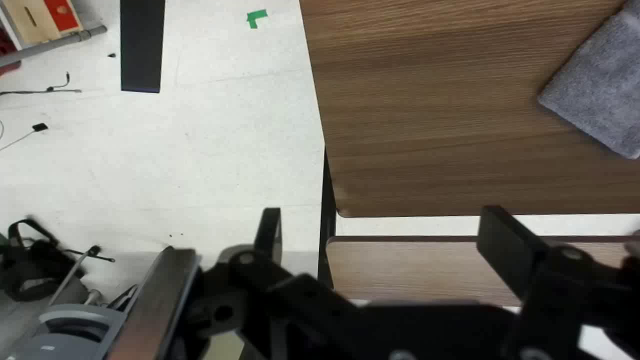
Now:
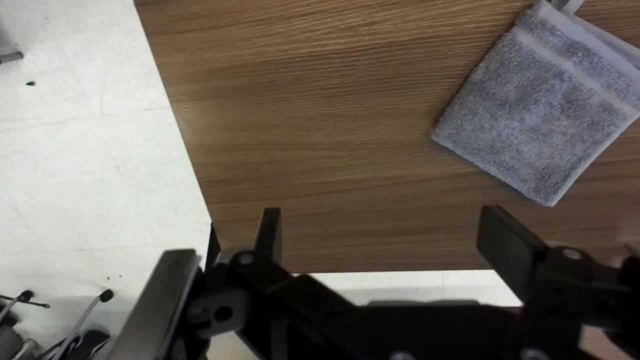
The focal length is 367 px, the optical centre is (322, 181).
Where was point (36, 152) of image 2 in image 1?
[113, 119]
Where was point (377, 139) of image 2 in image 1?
[487, 103]
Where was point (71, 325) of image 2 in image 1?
[133, 277]
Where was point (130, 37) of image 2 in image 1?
[207, 12]
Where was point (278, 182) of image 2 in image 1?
[394, 139]
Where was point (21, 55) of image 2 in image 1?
[105, 29]
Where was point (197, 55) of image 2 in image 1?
[343, 33]
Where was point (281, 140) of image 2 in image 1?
[403, 103]
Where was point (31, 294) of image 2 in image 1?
[98, 249]
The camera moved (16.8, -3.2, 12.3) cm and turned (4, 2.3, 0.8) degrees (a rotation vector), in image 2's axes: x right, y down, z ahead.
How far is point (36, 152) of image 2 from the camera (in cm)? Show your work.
In image 1: (113, 119)
Lens distortion: small
Corrected for the turn = (113, 119) rotated by (-4, -2.3, -0.8) degrees = (94, 147)
Parallax in x = 94 - 36 = 58 px
Pixels from centre = 94 - 322 = -228 px
Depth = (focal length · move right - pixels from centre · move ahead) / parallax = (367 · 16.8 - (-228) · 12.3) / 58 = (6165.6 - (-2804.4)) / 58 = 8970 / 58 = 154.7 cm
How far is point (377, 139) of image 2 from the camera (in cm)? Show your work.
In image 1: (487, 103)
Lens distortion: small
Corrected for the turn = (487, 103) rotated by (-4, -2.3, -0.8) degrees = (467, 128)
Parallax in x = 467 - 377 = 90 px
Pixels from centre = 467 - 322 = 145 px
Depth = (focal length · move right - pixels from centre · move ahead) / parallax = (367 · 16.8 - 145 · 12.3) / 90 = (6165.6 - 1783.5) / 90 = 4382.1 / 90 = 48.7 cm
